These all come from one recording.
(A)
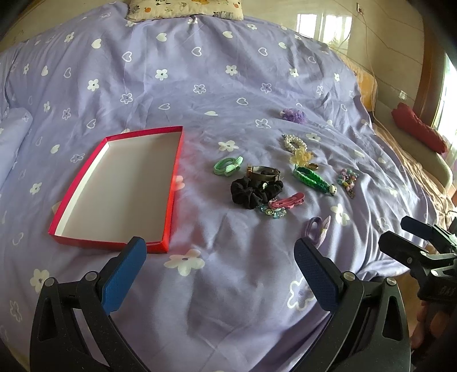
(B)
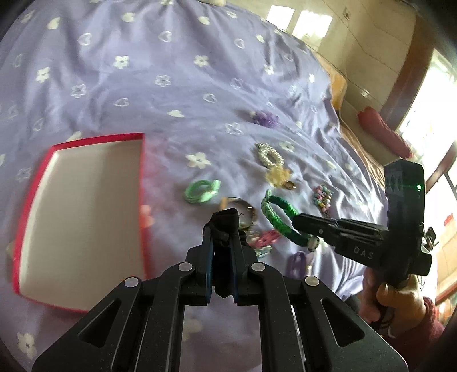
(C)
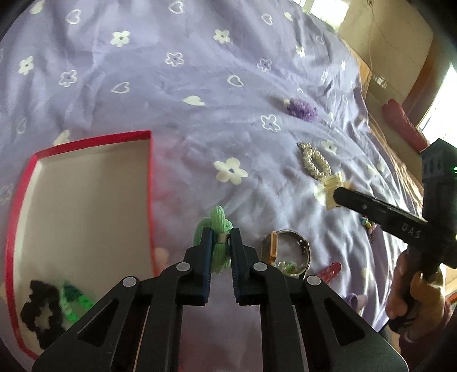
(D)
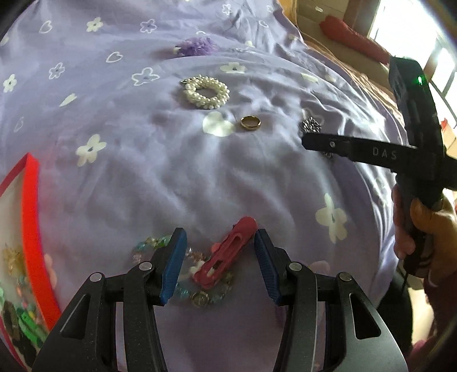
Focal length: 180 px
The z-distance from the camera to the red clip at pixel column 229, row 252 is 11.4cm.
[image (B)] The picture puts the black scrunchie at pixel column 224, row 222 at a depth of 12.3cm.
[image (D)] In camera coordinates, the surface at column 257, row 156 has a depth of 16.5cm.
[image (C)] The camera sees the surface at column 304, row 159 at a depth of 26.5cm.
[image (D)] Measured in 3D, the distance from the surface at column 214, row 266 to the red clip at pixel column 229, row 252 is 1.4cm.
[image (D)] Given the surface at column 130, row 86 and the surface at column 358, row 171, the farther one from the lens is the surface at column 130, row 86.
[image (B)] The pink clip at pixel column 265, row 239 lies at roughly 23.2cm from the camera.
